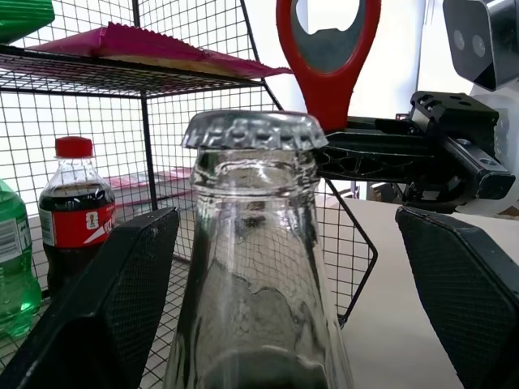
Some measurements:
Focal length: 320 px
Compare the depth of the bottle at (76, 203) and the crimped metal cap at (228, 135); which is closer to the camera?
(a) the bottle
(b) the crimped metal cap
(b) the crimped metal cap
